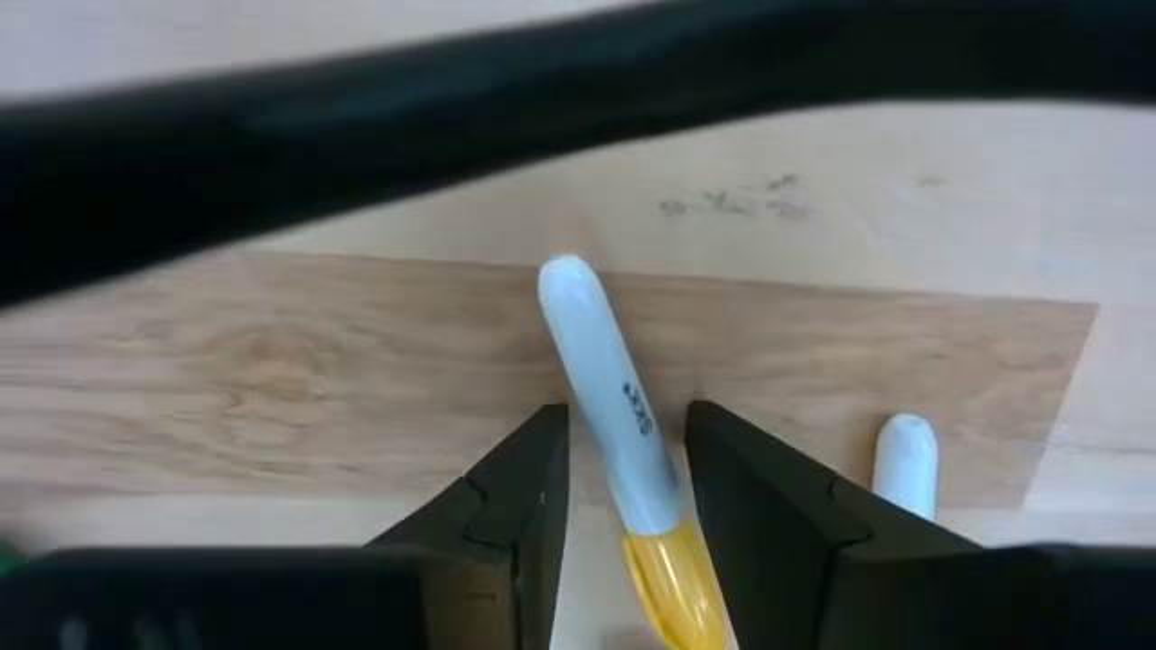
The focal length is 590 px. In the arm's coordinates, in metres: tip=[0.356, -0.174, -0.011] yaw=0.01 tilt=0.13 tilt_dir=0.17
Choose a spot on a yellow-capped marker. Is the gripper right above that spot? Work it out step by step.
Yellow-capped marker: pixel (669, 560)
Spot straight below the gripper: (635, 432)
Error right in the picture ≈ 0.005 m
Error up in the picture ≈ -0.022 m
Picture right, in the arm's axes = (cos(yaw), sin(yaw)) = (cos(0.01), sin(0.01)) = (1.000, 0.010)
Picture up, in the arm's axes = (-sin(yaw), cos(yaw)) = (-0.010, 1.000)
Move = error right × picture right + error up × picture up = 0.005 × (1.000, 0.010) + (-0.022) × (-0.010, 1.000) = (0.005, -0.022) m
Target = tip + move = (0.356, -0.174) + (0.005, -0.022) = (0.361, -0.196) m
Length of the move = √(0.005² + (-0.022)²) = 0.023 m
Lined up (within 0.02 m)? 0.023 ≥ 0.02, so no
